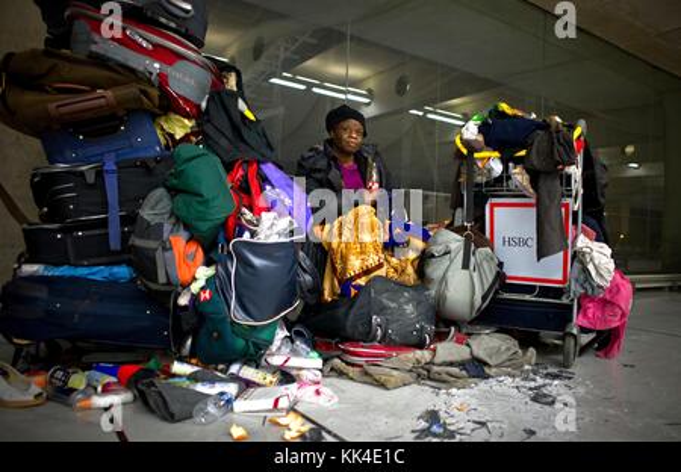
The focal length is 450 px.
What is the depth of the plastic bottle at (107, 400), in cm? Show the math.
Endpoints: (74, 406), (133, 396)
Real size ≈ 22.9 cm
Size in the image = √((133 - 74)² + (406 - 396)²) = 60 px
Depth = focal length · real size / size in the image = 450 · 22.9 / 60 = 171.8 cm
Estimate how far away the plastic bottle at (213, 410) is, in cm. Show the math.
Endpoints: (192, 419), (233, 397)
Real size ≈ 17.2 cm
Size in the image = √((233 - 192)² + (419 - 397)²) = 47 px
Depth = focal length · real size / size in the image = 450 · 17.2 / 47 = 164.7 cm
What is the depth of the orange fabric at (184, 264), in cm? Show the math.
Endpoints: (176, 234), (187, 286)
Real size ≈ 23.3 cm
Size in the image = √((187 - 176)² + (286 - 234)²) = 53 px
Depth = focal length · real size / size in the image = 450 · 23.3 / 53 = 197.8 cm
